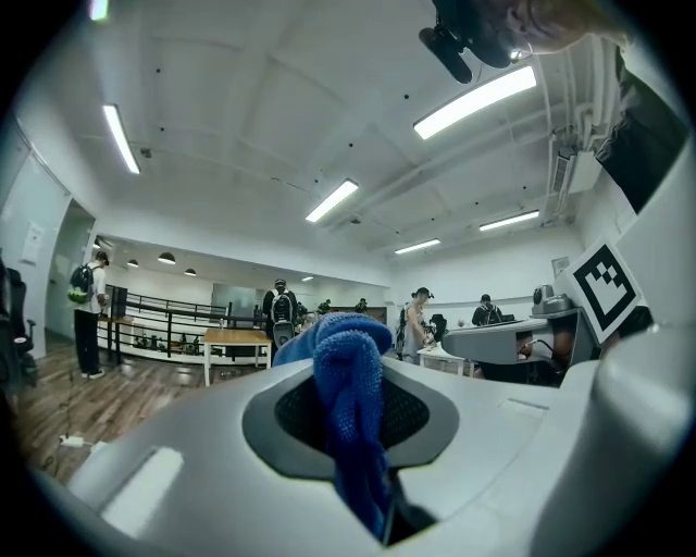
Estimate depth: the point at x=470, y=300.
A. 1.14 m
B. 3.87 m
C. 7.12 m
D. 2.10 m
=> B
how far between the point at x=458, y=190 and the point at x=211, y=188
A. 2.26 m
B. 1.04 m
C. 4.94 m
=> C
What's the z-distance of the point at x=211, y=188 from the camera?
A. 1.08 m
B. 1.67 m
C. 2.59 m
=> C
